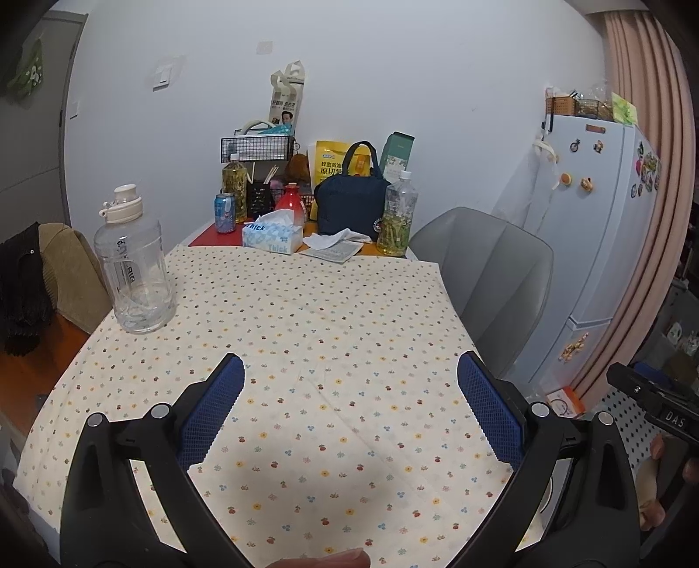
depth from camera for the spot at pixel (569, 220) About 840mm from the camera.
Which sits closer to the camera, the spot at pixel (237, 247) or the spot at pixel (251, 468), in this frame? The spot at pixel (251, 468) is nearer the lens.
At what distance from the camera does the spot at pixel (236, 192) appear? 784mm.
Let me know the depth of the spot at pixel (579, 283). The spot at pixel (579, 283) sits about 803mm away.
